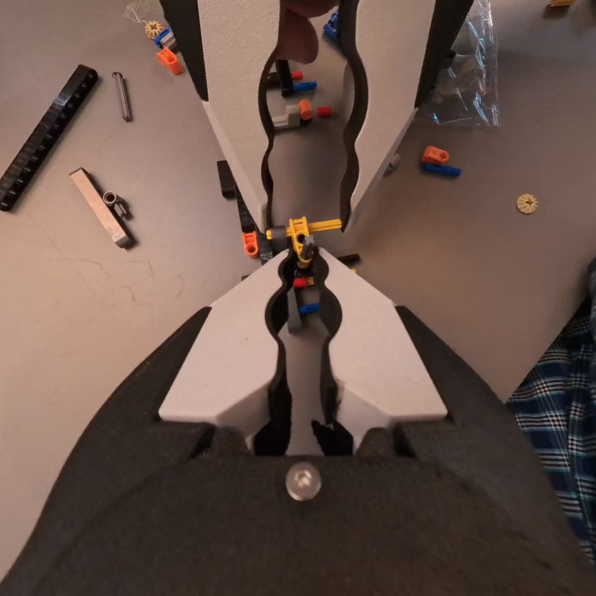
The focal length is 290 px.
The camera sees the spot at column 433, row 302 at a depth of seventeen centimetres.
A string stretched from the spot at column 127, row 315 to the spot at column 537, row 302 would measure twenty-five centimetres.
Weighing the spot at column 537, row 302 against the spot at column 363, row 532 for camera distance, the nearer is the spot at column 363, row 532.
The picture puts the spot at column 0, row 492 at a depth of sixteen centimetres.
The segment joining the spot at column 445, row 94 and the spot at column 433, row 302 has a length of fourteen centimetres.
